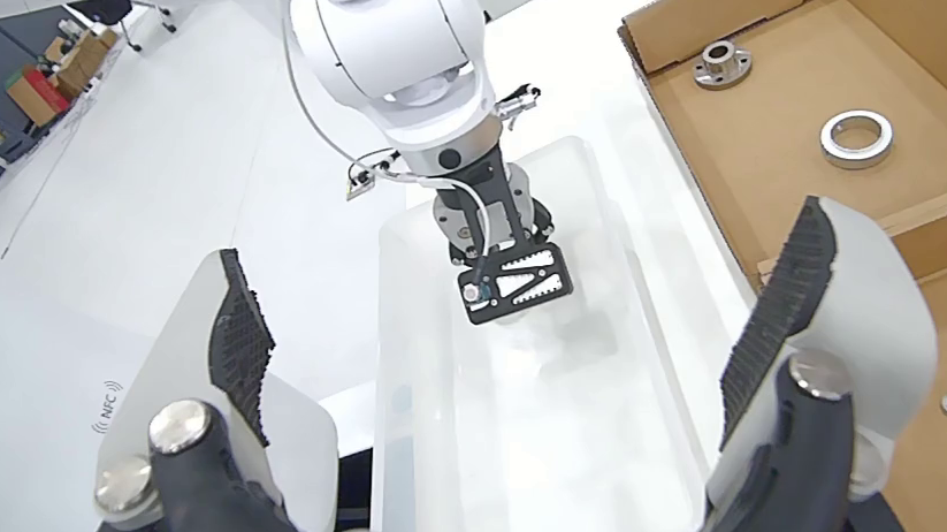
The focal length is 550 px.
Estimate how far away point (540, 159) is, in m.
0.587
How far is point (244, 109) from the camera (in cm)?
274.6
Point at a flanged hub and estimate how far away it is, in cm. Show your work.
Pixel: (720, 66)
Edge pixels: (694, 65), (751, 65)
Span in the image = 751 − 694 = 57 px
Physical span ≈ 5.5 cm
Distance = focal length × physical span / span in the image = 550 × 5.5 / 57 = 53.1 cm
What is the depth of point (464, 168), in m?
0.369
